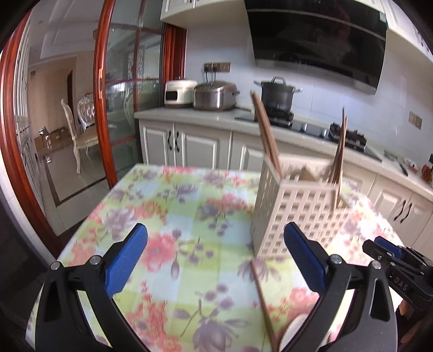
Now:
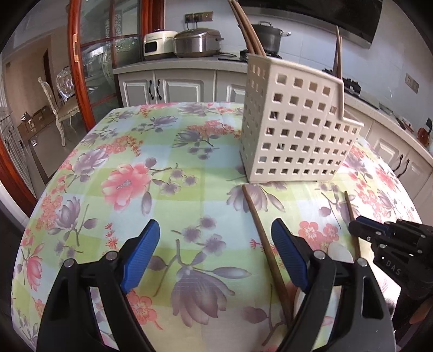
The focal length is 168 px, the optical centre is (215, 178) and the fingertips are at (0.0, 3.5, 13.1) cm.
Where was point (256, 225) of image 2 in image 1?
[258, 291]
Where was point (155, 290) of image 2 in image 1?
[181, 333]
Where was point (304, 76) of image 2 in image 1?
[305, 189]
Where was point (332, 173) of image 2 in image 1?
[324, 246]
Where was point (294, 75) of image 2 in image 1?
[297, 189]
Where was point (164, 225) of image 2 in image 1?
[189, 288]
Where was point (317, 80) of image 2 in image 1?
[315, 189]
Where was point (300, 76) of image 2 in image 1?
[302, 189]
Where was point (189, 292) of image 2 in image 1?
[206, 335]
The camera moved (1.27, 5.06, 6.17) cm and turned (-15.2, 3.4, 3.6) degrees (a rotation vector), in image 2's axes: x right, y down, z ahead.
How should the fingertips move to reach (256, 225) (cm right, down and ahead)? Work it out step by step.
Match in image 1: (258, 291)
Lens distortion: too large to triangulate
Depth ≈ 16.9 cm
Right of the camera ≈ 4.3 cm
Down from the camera ≈ 5.0 cm
Offset = (right, down, depth) − fingertips = (4.3, 5.0, 16.9) − (0.0, 3.5, 13.1) = (4.3, 1.5, 3.8) cm
Would the fingertips close on that exact spot? no
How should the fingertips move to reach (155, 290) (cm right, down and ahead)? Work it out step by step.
Match in image 1: (181, 333)
Lens distortion: too large to triangulate
Depth ≈ 11.5 cm
Right of the camera ≈ -5.3 cm
Down from the camera ≈ 9.9 cm
Offset = (right, down, depth) − fingertips = (-5.3, 9.9, 11.5) − (0.0, 3.5, 13.1) = (-5.3, 6.4, -1.6) cm
Would the fingertips close on that exact spot? no
